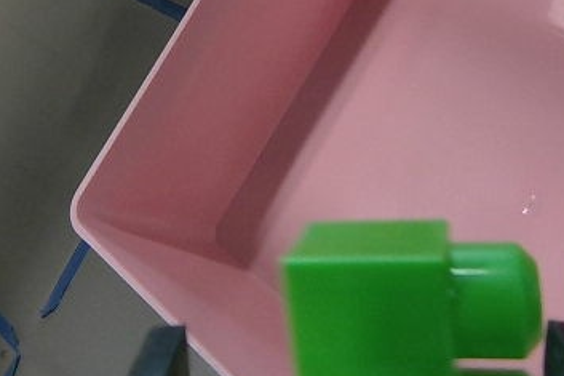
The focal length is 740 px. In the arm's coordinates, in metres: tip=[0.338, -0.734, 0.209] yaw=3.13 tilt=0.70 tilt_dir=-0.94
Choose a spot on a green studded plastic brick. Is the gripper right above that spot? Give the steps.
Green studded plastic brick: pixel (392, 301)
Where the gripper would land: (363, 354)
Gap right in the image: about 0.012 m
Gap up in the image: about 0.009 m
Image right, in the arm's axes = (cos(yaw), sin(yaw)) = (cos(3.13), sin(3.13)) = (-1.000, 0.012)
Image up, in the arm's axes = (-sin(yaw), cos(yaw)) = (-0.012, -1.000)
Move = gap right * image right + gap up * image up = 0.012 * (-1.000, 0.012) + 0.009 * (-0.012, -1.000) = (-0.012, -0.009) m
New position = tip + move = (0.338, -0.734) + (-0.012, -0.009) = (0.326, -0.743) m
Distance to move = sqrt((-0.012)^2 + (-0.009)^2) = 0.015 m
Lined up (within 0.02 m)? 0.015 < 0.02, so yes
